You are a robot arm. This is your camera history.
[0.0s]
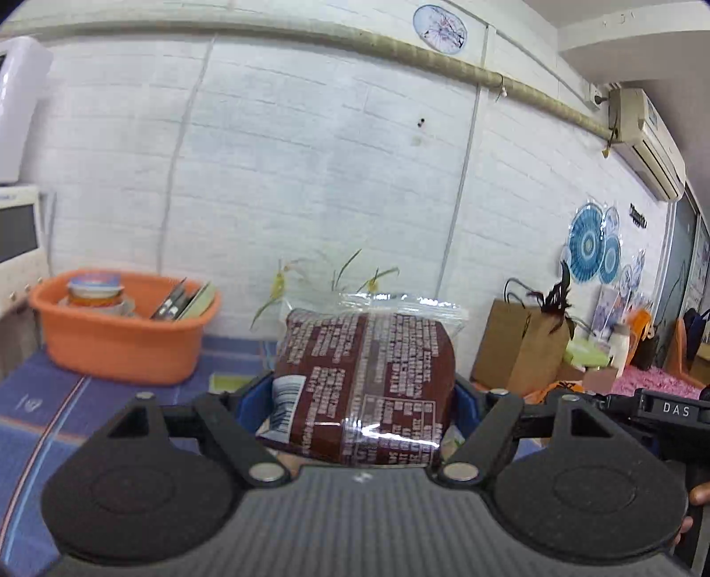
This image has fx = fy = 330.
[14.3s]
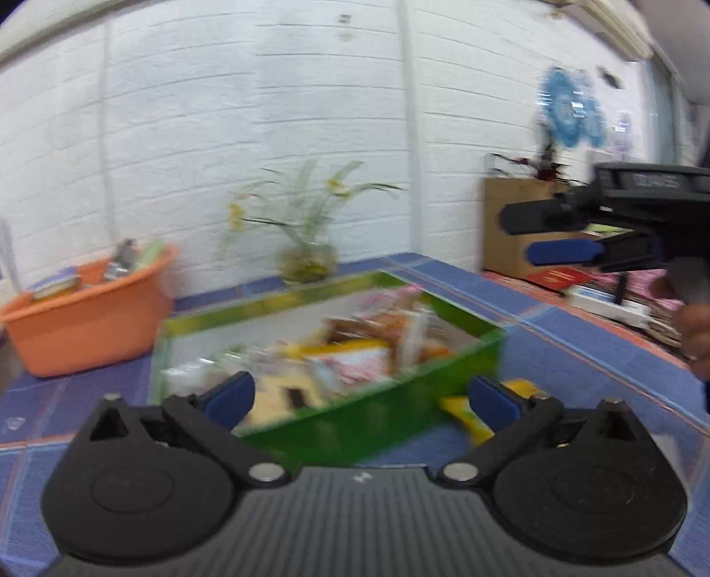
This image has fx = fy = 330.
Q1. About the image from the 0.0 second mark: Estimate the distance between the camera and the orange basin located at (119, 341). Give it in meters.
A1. Estimated at 0.356 m.

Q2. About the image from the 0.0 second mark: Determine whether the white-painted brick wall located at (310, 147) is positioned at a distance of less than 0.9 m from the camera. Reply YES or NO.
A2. YES

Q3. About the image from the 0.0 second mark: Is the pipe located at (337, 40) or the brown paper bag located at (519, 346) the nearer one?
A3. The pipe, by the look of it.

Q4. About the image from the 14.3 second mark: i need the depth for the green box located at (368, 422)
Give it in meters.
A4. 0.212 m.

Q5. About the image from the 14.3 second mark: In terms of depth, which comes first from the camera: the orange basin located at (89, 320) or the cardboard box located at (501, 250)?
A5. The orange basin, by the look of it.

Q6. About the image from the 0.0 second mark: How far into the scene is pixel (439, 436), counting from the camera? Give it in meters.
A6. Roughly 0.104 m.

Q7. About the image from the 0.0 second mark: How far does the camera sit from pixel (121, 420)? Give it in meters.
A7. About 0.068 m from the camera.

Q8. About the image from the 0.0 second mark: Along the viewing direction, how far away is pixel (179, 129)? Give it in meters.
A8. It's about 0.527 m away.

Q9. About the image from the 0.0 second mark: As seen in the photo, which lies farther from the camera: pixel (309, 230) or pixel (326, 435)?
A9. Pixel (309, 230) is further away.

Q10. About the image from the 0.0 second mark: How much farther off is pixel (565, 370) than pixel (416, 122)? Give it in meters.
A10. Roughly 0.189 m.

